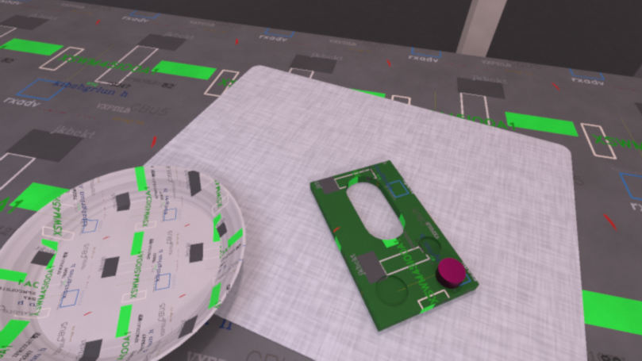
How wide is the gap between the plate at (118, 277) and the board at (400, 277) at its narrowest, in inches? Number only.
3.4

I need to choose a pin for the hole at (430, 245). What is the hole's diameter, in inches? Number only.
0.9

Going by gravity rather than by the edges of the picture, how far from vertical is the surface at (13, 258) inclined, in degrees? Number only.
43

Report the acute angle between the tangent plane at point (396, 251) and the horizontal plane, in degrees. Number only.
0

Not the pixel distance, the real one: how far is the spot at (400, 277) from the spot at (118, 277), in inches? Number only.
10.6

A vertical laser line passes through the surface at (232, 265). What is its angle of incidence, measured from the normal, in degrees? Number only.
47

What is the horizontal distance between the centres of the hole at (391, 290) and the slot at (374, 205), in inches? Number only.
3.9

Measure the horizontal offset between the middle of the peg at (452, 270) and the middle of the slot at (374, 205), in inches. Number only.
4.2

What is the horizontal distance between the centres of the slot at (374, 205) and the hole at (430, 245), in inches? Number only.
2.9

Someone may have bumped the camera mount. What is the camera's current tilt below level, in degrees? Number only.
48

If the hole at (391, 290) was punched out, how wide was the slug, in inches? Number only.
1.2

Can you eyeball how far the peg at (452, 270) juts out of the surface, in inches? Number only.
0.5

